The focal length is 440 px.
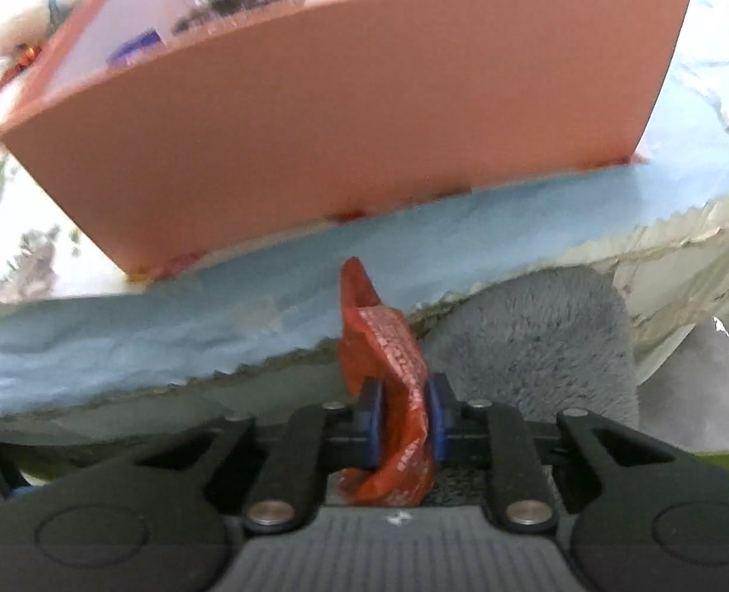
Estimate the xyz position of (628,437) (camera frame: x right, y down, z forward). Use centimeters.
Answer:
(5.3, 2.9, 7.4)

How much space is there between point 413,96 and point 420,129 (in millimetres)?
17

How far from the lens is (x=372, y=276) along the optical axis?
0.658ft

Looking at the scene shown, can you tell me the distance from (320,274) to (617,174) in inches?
6.65

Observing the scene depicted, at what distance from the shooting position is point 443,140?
164mm

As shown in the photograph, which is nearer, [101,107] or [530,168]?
[101,107]

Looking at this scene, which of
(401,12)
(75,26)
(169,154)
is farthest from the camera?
(75,26)

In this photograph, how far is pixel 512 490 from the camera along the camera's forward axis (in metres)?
0.061

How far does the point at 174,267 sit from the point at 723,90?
15.95 inches

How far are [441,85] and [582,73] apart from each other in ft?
0.189

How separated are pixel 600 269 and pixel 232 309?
192 millimetres

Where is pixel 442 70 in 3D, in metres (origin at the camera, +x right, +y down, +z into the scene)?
(0.025, -0.075, 0.131)

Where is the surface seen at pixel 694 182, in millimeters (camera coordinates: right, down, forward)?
(196, -67, 202)

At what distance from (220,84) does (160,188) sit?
0.053m

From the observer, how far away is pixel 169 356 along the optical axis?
0.664ft

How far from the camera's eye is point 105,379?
203 mm

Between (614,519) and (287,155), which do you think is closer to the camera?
(614,519)

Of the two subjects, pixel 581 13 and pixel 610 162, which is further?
pixel 610 162

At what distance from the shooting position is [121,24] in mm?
230

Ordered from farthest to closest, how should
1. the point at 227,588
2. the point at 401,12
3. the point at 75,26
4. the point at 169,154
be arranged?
the point at 75,26 → the point at 169,154 → the point at 401,12 → the point at 227,588

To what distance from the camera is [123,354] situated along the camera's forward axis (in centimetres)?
20.5

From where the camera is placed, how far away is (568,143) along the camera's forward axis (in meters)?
0.176

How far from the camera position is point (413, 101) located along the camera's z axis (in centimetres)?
14.2
